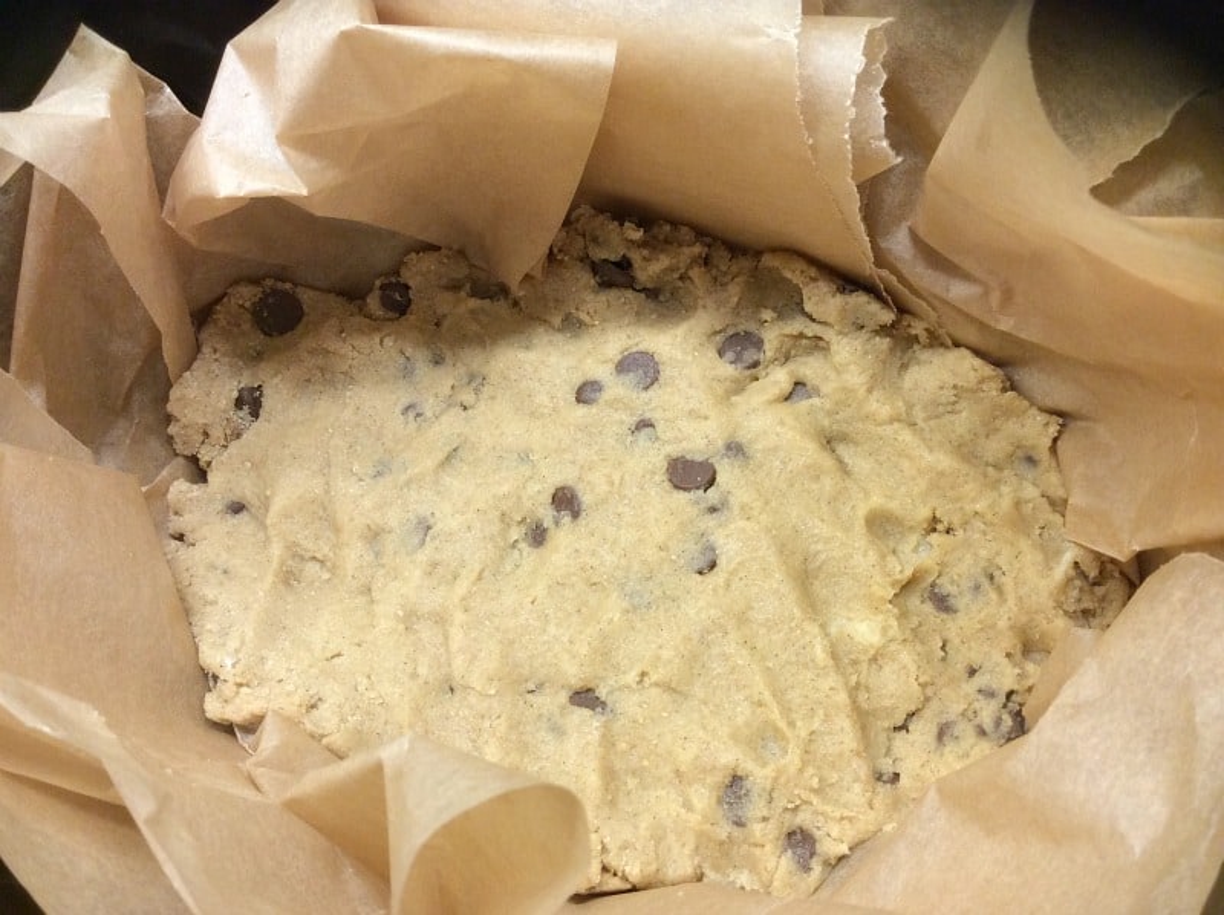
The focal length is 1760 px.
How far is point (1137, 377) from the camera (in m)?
0.406
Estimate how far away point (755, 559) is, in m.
0.407
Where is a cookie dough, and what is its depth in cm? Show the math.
Location: (628, 539)
Opposite edges: (176, 439), (1110, 615)
Size in pixels = √((1110 - 176)² + (615 - 439)²) = 950 px
Physical size ≈ 22.5 cm
Distance from the camera = focal length · physical size / size in pixels = 1760 · 22.5 / 950 = 41.7 cm
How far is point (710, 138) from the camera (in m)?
0.405
